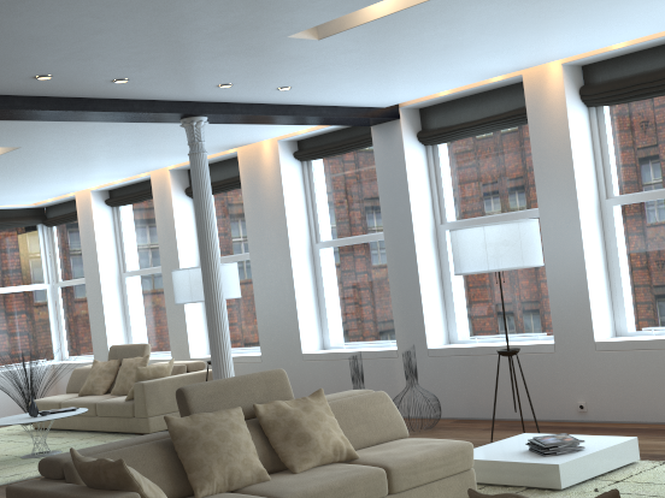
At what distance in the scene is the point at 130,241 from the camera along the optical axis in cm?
1441

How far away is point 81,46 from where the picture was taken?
20.7 ft

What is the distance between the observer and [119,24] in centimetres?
594

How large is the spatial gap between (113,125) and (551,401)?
448 cm

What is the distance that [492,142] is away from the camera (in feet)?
32.8

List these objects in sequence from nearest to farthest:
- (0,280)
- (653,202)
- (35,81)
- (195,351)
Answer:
(35,81)
(653,202)
(195,351)
(0,280)

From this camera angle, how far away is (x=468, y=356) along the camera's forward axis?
989 cm

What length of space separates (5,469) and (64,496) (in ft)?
17.3

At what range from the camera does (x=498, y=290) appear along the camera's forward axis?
32.8ft

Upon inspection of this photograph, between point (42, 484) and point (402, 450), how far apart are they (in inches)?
83.5

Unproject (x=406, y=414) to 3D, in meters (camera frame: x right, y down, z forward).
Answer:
(0.72, 1.63, 10.48)

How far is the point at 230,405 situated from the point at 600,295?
4.11 m

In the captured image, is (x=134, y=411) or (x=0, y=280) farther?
(x=0, y=280)

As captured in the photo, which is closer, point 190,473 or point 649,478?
point 190,473

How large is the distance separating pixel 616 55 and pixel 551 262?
179cm

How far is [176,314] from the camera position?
43.1 ft

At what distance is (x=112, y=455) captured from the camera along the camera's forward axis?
5.49 meters

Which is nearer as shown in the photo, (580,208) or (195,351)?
(580,208)

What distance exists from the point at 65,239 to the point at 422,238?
7154 mm

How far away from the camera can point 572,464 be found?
6531 millimetres

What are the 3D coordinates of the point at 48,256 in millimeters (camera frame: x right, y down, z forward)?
(-4255, 117, 15877)

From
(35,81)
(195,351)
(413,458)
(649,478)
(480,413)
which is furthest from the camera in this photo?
(195,351)

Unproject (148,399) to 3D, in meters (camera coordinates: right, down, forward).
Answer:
(-1.94, 1.59, 11.17)
